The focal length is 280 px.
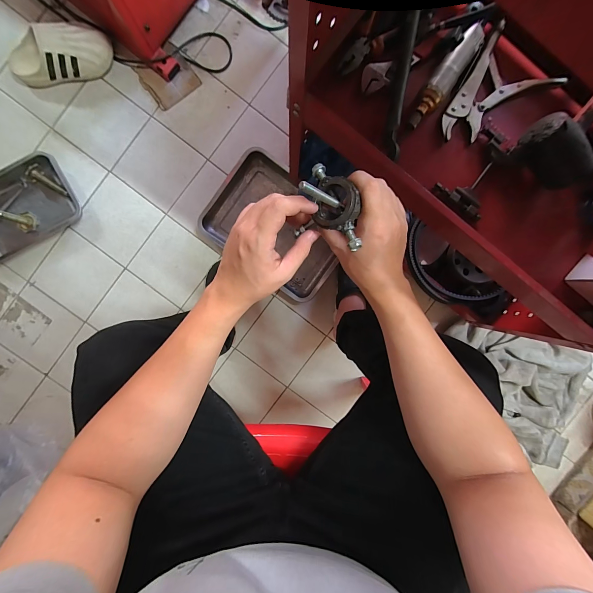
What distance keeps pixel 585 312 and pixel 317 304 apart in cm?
55.4

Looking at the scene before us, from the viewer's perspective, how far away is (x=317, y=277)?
81.7cm

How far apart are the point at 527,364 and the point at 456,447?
26.85 inches

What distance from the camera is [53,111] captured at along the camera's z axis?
0.758 m

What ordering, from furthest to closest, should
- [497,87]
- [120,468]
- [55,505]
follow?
[497,87] > [120,468] > [55,505]

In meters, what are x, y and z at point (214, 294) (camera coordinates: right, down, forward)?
(-0.087, -0.002, 0.294)

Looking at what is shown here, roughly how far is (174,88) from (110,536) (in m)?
0.956

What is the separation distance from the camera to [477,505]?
24.2cm

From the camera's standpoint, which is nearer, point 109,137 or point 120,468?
point 120,468

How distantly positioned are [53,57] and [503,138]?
101.9 centimetres

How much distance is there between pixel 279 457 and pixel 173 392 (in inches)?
10.33

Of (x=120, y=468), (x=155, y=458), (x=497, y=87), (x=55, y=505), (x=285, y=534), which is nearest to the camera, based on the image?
(x=55, y=505)

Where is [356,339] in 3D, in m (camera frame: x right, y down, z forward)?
(0.132, 0.094, 0.609)

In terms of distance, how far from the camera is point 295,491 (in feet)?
1.263

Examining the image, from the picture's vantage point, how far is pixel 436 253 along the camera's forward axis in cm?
72.9

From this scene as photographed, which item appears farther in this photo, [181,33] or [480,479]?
[181,33]

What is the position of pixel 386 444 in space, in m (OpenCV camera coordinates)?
(0.113, 0.186, 0.349)

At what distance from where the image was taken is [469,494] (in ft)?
0.830

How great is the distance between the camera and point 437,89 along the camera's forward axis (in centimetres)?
42.7

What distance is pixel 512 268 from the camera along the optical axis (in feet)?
1.418

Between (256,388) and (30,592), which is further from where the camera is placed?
(256,388)

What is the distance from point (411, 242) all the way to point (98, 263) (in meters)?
0.860

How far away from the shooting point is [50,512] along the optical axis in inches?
8.36
